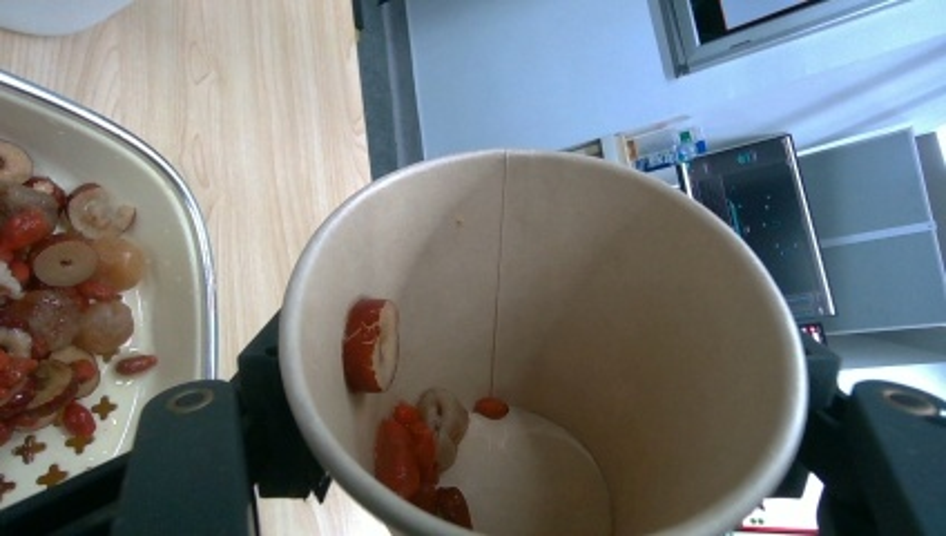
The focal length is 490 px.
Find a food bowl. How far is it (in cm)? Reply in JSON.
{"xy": [592, 309], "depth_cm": 11.9}
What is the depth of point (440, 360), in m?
0.129
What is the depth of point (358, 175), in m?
0.479
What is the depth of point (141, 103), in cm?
29.7
